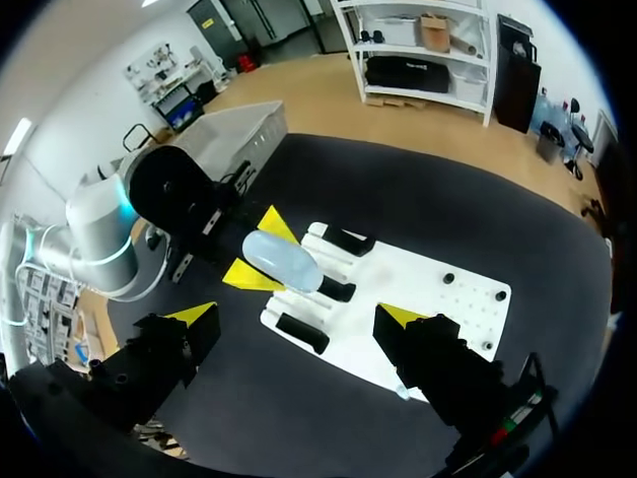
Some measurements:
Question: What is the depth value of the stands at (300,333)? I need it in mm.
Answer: 222

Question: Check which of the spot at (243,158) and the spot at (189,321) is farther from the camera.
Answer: spot at (243,158)

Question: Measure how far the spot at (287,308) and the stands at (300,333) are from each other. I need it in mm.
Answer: 47

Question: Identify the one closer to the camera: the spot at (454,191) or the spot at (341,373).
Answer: spot at (341,373)

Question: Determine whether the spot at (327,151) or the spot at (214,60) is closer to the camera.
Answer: spot at (327,151)

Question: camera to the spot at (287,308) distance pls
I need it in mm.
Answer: 261

